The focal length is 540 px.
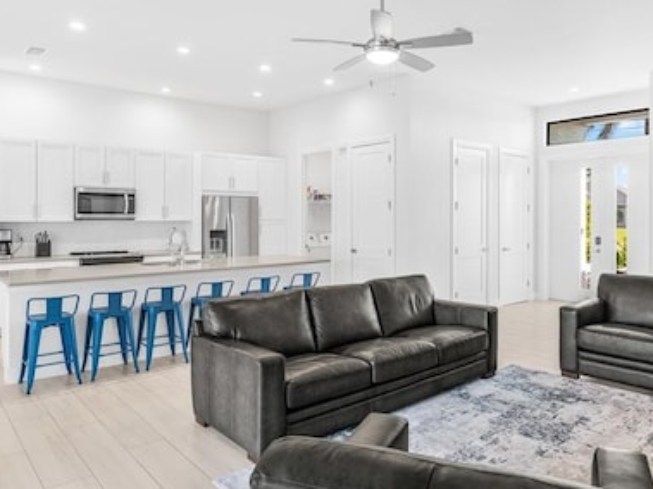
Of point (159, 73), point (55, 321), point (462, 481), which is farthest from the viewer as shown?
point (159, 73)

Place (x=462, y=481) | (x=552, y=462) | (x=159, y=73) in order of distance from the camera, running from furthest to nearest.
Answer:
(x=159, y=73)
(x=552, y=462)
(x=462, y=481)

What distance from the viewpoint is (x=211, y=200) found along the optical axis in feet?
27.6

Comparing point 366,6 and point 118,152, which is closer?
point 366,6

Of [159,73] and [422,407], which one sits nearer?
[422,407]

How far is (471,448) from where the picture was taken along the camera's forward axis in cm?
311

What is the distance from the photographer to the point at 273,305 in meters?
3.79

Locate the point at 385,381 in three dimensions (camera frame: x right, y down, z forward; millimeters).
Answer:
(393, 887, 3551)

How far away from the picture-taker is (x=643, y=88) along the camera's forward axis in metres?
6.76

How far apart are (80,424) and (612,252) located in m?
7.01

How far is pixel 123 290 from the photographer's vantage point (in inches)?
206

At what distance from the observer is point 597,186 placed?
7.76 metres

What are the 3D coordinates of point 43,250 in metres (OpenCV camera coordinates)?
(-3.53, 0.06, 7.43)

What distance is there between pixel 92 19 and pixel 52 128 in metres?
2.81

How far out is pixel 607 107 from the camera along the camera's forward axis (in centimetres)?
733

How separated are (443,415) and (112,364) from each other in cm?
321

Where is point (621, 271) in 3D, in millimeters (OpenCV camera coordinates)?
(4326, 395, 7520)

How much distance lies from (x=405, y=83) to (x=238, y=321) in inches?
165

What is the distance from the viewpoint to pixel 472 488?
1.00 meters

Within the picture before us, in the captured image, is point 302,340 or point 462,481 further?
point 302,340

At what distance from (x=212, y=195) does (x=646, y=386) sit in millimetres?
6394

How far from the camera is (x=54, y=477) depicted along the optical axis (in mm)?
3077

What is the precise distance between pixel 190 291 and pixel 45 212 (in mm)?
2735
